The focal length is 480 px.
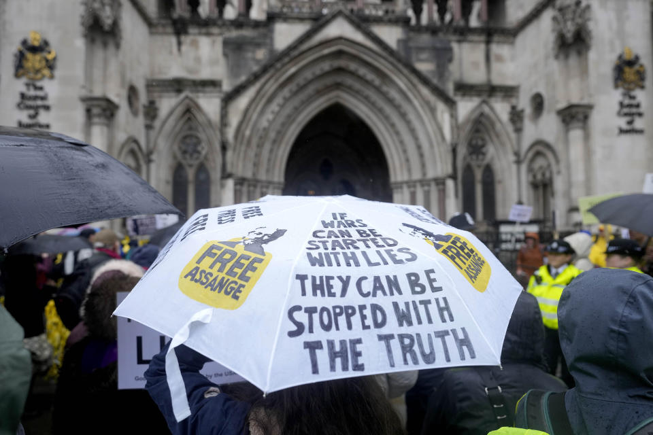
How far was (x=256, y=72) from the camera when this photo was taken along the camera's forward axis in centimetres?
1427

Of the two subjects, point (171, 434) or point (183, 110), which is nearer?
point (171, 434)

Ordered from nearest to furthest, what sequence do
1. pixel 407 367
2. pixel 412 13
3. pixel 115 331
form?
pixel 407 367 < pixel 115 331 < pixel 412 13

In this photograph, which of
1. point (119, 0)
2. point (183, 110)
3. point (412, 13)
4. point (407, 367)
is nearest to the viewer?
point (407, 367)

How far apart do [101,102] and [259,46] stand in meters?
5.16

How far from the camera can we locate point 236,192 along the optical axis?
567 inches

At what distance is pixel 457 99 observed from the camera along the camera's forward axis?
15570 millimetres

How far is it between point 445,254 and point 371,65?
561 inches

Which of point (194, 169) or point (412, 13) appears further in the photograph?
point (412, 13)

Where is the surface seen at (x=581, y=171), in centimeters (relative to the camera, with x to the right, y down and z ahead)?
(728, -131, 1365)

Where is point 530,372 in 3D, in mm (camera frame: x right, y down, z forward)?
(1012, 769, 2371)

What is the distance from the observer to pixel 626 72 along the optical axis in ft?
44.2

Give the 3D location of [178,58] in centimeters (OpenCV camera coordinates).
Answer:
(-471, -506, 1526)

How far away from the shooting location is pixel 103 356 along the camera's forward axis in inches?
98.3

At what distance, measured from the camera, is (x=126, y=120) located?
13.4 meters

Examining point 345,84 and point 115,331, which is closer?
point 115,331

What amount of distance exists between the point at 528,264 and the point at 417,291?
8462 millimetres

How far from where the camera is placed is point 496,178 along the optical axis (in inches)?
640

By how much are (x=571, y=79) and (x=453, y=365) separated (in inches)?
583

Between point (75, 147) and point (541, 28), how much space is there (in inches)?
630

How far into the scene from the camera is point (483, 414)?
2348 millimetres

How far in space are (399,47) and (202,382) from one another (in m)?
15.2

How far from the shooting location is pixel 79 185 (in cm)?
203
